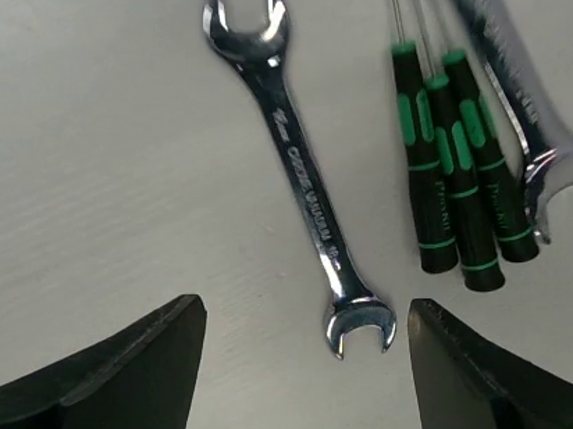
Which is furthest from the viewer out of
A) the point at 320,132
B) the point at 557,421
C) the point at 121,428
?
the point at 320,132

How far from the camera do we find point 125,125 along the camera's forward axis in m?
0.212

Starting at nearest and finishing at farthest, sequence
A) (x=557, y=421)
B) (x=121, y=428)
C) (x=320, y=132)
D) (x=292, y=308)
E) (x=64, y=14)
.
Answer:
(x=557, y=421) < (x=121, y=428) < (x=64, y=14) < (x=320, y=132) < (x=292, y=308)

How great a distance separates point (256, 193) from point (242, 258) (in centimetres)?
2.9

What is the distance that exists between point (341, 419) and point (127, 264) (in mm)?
129

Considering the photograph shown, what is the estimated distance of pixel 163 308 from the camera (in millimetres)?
133

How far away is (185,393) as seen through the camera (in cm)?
13.4

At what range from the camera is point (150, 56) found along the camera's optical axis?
8.13 inches

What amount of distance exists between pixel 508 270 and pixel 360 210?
8.2cm

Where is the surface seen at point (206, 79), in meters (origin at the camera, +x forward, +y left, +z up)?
(0.211, 0.030, 0.051)

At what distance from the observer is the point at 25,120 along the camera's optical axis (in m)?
0.207

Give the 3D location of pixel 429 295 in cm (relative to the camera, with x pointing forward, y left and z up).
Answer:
(25.2, -6.8, -3.8)

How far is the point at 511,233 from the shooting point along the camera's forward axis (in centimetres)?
23.4

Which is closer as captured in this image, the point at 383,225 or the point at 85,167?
the point at 85,167

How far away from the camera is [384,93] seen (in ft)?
0.728

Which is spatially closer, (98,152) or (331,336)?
(98,152)

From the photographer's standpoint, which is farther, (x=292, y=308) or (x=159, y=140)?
(x=292, y=308)

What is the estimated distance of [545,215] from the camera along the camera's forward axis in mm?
245

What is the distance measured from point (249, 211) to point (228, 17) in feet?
0.247

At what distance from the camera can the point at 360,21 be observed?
0.698 feet

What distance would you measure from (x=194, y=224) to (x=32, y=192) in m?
0.061

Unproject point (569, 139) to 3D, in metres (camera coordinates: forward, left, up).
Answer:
(0.238, -0.128, 0.034)

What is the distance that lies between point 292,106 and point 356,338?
0.111m
